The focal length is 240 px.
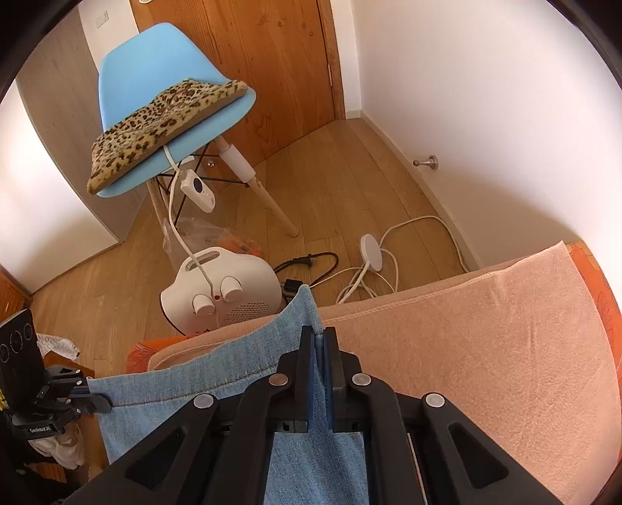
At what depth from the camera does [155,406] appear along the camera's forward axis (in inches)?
5.12

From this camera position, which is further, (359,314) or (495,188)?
(495,188)

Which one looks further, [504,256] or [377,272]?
[377,272]

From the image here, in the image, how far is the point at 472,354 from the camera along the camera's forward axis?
144 millimetres

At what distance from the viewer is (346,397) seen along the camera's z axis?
2.84 inches

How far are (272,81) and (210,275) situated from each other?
0.910 metres

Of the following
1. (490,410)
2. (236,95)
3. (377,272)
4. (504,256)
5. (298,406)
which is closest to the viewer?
(298,406)

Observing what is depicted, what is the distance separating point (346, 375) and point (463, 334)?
0.413 ft

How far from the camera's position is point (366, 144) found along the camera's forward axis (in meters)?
0.973

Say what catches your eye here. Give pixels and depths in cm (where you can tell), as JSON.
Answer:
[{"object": "peach towel", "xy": [486, 341], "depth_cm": 14.6}, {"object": "white fan heater", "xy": [221, 291], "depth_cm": 37.4}, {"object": "blue chair", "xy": [155, 65]}]

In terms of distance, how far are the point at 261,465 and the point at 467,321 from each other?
0.585 feet

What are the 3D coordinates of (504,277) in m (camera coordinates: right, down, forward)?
(0.177, 0.008, 0.172)

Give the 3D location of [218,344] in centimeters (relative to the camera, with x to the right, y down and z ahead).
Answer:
(-8.0, 6.3, 18.3)

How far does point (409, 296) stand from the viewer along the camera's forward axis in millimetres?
184

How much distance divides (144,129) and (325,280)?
59.6 cm

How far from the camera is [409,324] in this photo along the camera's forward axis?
16.9cm

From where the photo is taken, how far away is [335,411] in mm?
67

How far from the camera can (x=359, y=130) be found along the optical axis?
1.064 m
